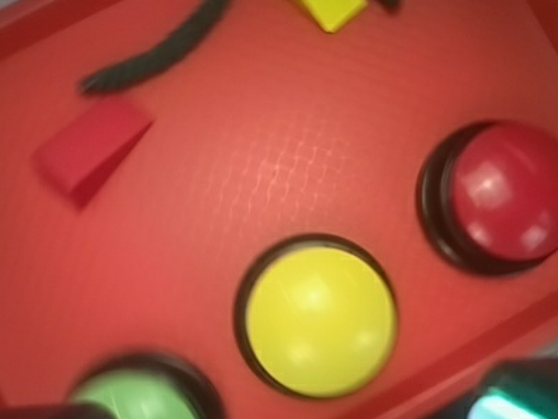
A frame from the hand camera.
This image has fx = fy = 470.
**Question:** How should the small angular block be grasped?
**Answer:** Gently, by two opposite sides.

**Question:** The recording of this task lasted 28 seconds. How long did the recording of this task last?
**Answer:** The recording lasted 28 seconds.

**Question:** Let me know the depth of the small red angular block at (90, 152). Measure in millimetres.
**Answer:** The depth of the small red angular block at (90, 152) is 258 mm.

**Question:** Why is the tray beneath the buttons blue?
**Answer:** It is red, not blue.

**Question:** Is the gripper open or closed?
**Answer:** It appears to be open.

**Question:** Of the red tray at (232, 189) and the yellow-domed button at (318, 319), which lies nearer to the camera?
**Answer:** Of the yellow-domed button at (318, 319) and the red tray at (232, 189), the one nearer the lens is the yellow-domed button.

